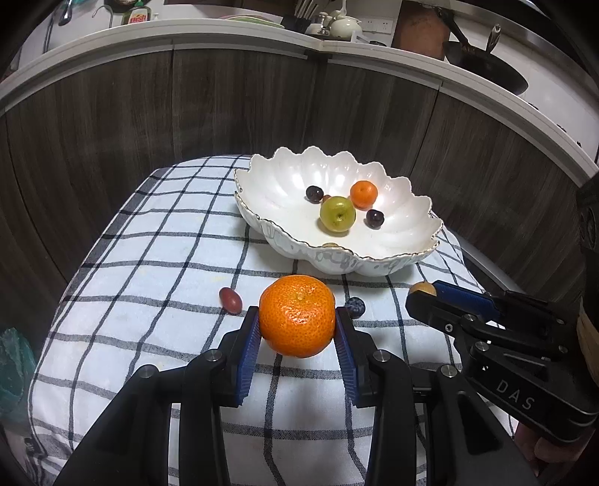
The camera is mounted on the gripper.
1. Measuring distance in pixels from the image's bottom edge, which of the small orange at (362,193) or the big orange mandarin at (296,311) is farther?
The small orange
2. Once the picture is rotated 180 degrees, which would have the larger top-origin y pixel value, the small orange at (362,193) or the big orange mandarin at (296,311)?
The small orange
3. In a nearest-first ordering of the big orange mandarin at (296,311) and the blueberry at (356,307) by distance from the camera, would placing the blueberry first be wrong or correct?
Wrong
